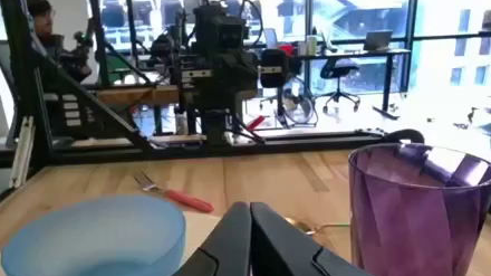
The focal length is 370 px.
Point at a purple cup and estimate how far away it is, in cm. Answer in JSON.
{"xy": [407, 197], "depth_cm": 20.0}
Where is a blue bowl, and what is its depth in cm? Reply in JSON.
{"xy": [100, 249], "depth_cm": 41.8}
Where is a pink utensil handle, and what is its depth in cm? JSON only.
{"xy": [204, 208], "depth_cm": 53.6}
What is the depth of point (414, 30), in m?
4.54
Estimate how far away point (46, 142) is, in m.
0.74
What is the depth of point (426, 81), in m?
4.61
